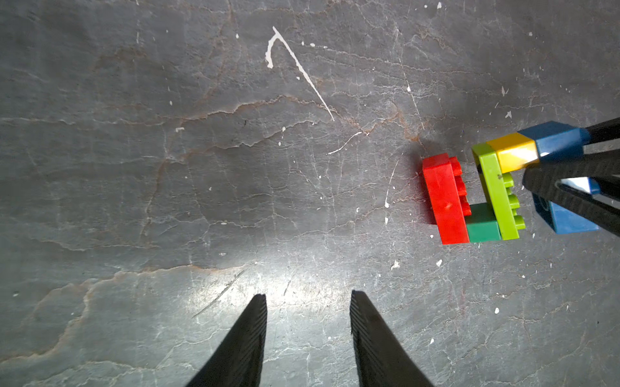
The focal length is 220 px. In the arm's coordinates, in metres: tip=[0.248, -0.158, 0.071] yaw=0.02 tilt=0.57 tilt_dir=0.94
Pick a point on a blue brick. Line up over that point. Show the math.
Blue brick: at (558, 139)
Going straight down, the gripper lands at: (277, 261)
Error right in the image ≈ 0.159 m
Error up in the image ≈ 0.077 m
Image right, in the arm's axes = (cos(yaw), sin(yaw)) = (cos(0.02), sin(0.02)) = (1.000, 0.020)
Image up, in the arm's axes = (-sin(yaw), cos(yaw)) = (-0.020, 1.000)
Move = error right × image right + error up × image up = 0.159 × (1.000, 0.020) + 0.077 × (-0.020, 1.000) = (0.157, 0.080) m
Goal = tip + move = (0.248, -0.158) + (0.157, 0.080) = (0.405, -0.078) m
Distance to move = √(0.157² + 0.080²) = 0.176 m
Lined up already (within 0.02 m)? 0.176 ≥ 0.02, so no
